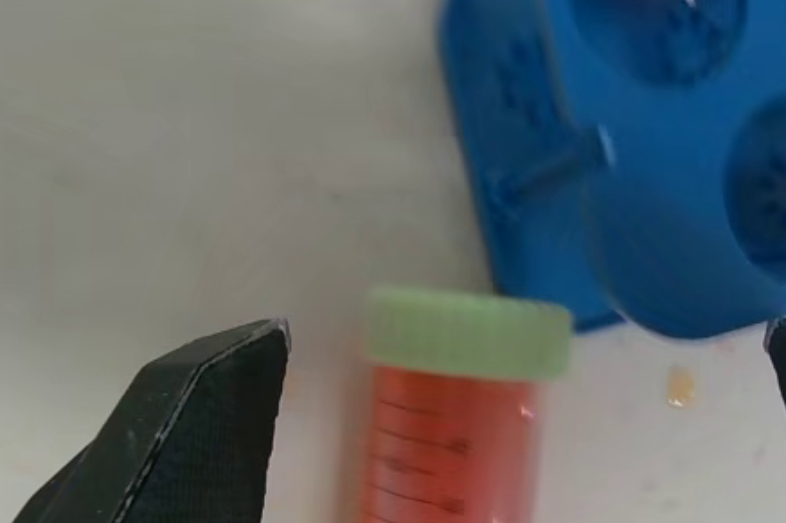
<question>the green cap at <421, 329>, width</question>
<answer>1.3 centimetres</answer>
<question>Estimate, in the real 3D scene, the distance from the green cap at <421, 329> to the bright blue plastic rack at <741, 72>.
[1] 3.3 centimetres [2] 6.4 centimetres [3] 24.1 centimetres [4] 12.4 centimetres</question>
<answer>[2] 6.4 centimetres</answer>
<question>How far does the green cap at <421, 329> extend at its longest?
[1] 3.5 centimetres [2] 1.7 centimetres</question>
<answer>[1] 3.5 centimetres</answer>
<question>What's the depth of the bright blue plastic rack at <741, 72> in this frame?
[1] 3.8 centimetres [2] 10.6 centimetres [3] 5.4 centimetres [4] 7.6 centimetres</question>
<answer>[2] 10.6 centimetres</answer>
